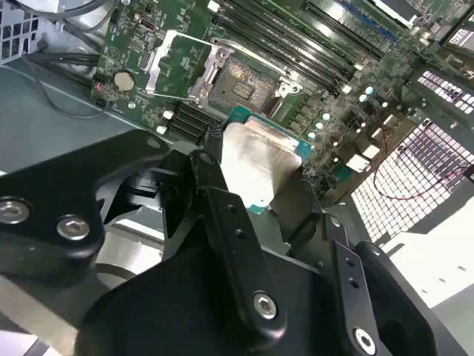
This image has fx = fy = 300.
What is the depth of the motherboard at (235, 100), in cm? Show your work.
Physical size ~ 32.9 cm
Edges: (95, 100), (402, 100)
Size in pixels = 402 - 95 = 307 px
Depth = focal length * physical size / size in pixels = 300 * 32.9 / 307 = 32.1 cm
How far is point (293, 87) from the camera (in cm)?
30.6
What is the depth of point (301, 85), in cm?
30.6
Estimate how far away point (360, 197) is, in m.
0.324
